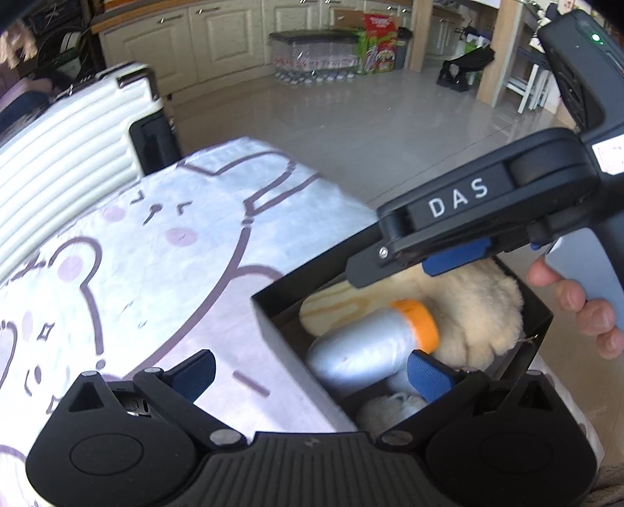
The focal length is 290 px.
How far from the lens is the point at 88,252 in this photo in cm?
31.1

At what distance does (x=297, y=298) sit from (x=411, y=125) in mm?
941

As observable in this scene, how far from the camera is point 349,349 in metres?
0.181

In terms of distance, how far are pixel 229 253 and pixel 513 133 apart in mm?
1440

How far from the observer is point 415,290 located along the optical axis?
0.230 metres

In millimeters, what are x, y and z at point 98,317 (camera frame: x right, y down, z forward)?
(-237, 35, 262)

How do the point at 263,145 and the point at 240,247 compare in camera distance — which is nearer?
the point at 240,247

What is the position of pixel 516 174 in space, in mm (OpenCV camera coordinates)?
(67, -36, 73)

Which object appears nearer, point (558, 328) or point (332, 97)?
point (558, 328)

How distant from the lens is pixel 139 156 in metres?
0.363

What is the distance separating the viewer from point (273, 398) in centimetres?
22.6

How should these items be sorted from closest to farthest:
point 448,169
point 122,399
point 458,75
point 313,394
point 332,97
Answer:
point 122,399 → point 313,394 → point 448,169 → point 332,97 → point 458,75

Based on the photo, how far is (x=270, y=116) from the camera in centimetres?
88.5

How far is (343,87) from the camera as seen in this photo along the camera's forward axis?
3.583 ft

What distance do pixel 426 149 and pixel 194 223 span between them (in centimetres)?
75.4

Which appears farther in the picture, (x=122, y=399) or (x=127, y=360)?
(x=127, y=360)

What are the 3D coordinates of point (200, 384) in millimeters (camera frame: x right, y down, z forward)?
(-49, 44, 118)

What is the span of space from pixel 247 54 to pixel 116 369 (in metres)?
1.399

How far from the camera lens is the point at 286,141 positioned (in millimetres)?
780

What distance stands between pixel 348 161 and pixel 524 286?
24.08 inches

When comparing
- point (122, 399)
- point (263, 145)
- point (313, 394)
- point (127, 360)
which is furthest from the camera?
point (263, 145)

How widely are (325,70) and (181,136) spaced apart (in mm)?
745

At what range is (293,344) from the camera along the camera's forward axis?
243 mm
